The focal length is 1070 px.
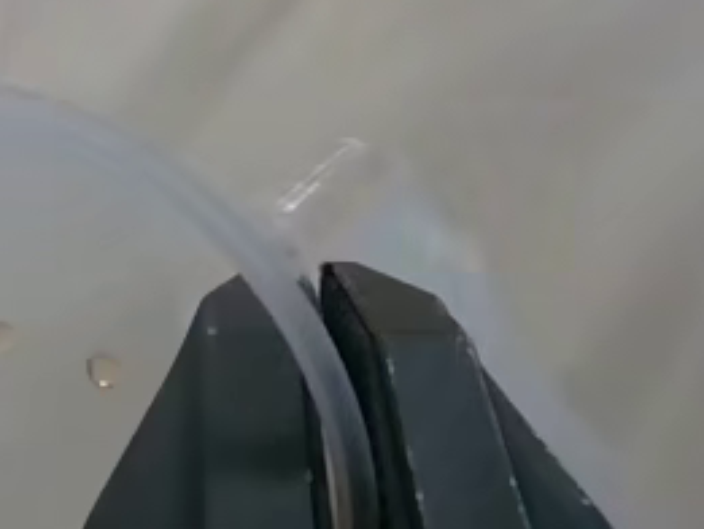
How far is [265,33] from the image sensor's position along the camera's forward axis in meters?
0.444

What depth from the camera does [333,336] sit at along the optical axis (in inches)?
3.25

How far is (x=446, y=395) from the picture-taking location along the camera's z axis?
7.1 cm

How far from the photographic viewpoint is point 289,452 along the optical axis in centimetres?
6.6

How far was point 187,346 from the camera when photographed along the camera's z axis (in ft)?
0.238

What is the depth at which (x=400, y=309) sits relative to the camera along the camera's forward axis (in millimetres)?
81

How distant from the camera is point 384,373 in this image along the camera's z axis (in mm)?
73

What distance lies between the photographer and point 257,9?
457 millimetres

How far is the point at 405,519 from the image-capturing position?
0.064 metres
